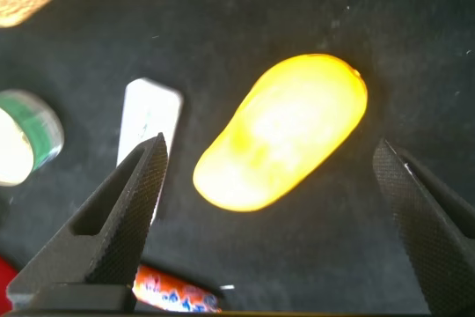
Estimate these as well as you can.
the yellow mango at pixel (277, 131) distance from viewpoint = 5.8 inches
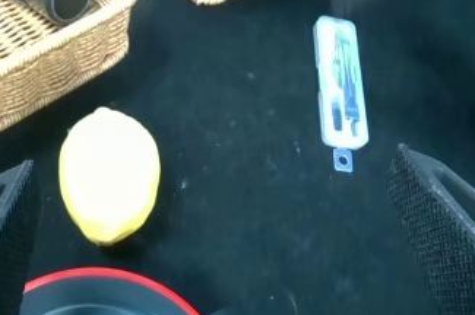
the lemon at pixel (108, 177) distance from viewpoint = 11.1 inches
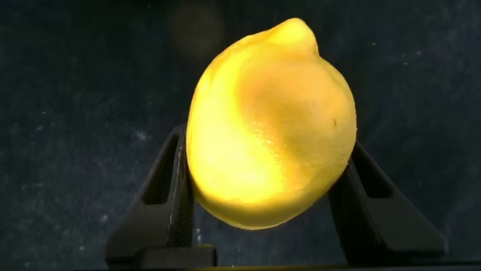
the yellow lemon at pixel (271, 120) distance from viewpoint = 2.9 inches
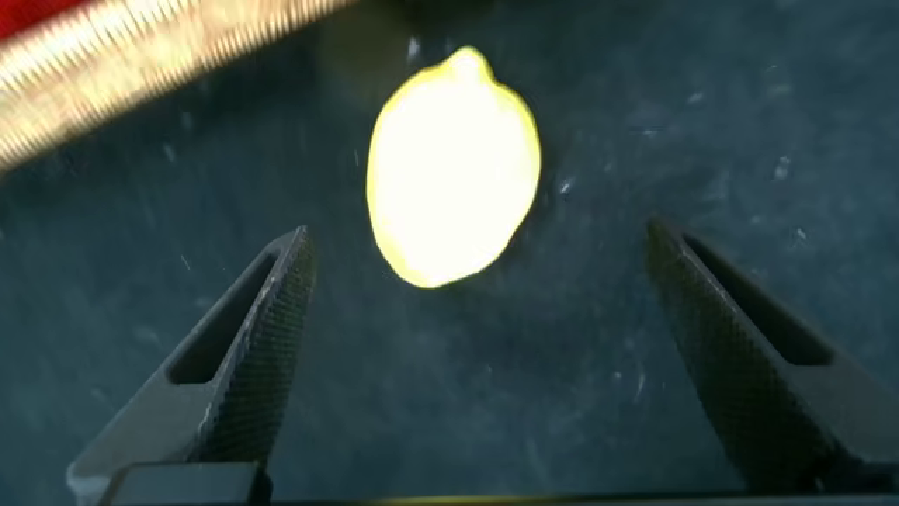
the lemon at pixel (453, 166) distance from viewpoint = 6.0 inches
